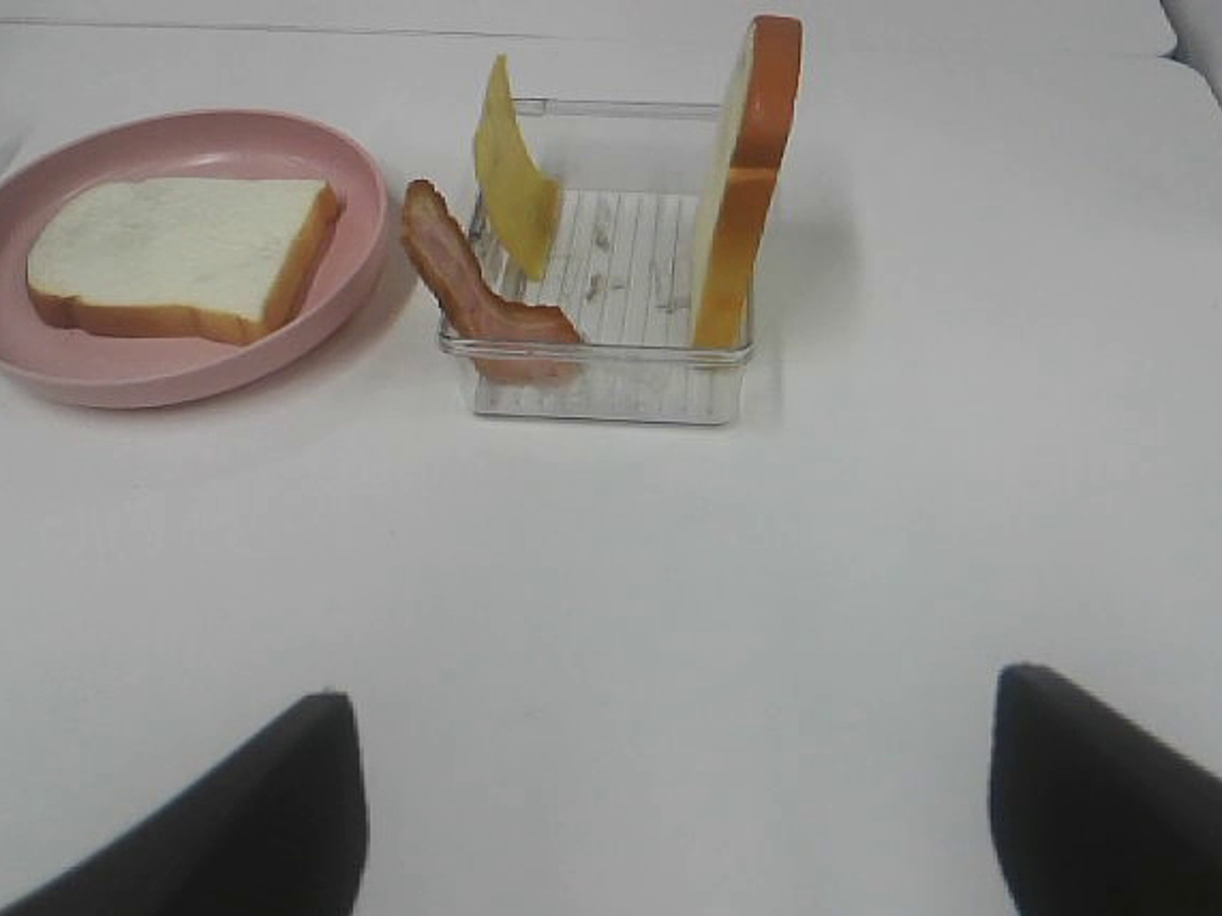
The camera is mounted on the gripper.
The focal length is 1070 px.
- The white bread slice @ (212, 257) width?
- 13.7 cm
